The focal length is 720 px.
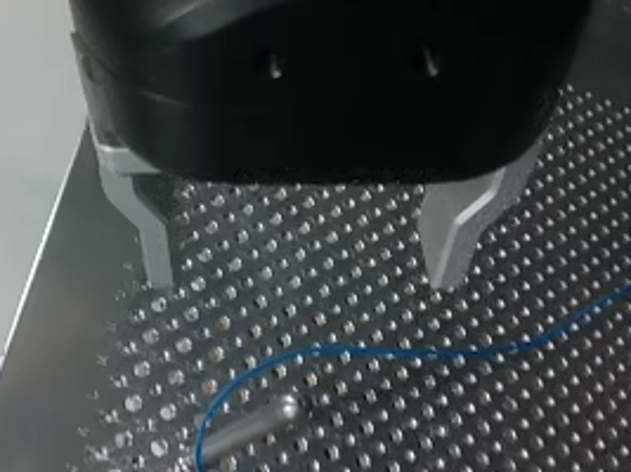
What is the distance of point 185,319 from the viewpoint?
0.417 metres

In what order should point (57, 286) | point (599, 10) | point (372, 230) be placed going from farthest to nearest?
point (599, 10)
point (372, 230)
point (57, 286)

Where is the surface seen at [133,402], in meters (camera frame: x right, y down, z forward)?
(-0.100, 0.092, 0.388)

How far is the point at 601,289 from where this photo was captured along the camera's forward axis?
55.7 cm

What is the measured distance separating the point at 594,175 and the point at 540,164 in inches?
2.03

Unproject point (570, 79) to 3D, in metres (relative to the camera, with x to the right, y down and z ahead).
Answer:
(0.216, -0.134, 0.639)

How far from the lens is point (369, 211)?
1.646 ft

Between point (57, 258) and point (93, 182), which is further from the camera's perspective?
point (93, 182)

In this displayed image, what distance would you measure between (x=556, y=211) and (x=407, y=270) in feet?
0.488

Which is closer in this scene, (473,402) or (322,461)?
(322,461)

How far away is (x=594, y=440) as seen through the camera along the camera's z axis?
1.643 feet

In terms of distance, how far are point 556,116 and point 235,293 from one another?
33.0 cm

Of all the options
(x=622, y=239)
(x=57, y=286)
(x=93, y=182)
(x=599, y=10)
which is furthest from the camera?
(x=599, y=10)

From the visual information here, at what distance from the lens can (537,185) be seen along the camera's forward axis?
573mm

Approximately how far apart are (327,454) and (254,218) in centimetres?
15.3

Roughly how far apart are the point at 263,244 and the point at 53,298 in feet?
0.443

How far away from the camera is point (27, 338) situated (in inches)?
14.86

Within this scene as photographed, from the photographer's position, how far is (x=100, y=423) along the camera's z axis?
0.376m

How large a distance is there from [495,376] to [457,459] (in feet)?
0.214

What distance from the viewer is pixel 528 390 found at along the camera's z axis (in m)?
0.495

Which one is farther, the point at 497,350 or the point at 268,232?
the point at 497,350

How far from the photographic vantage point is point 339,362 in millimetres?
448

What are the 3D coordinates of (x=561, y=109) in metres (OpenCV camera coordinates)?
(0.202, -0.104, 0.619)
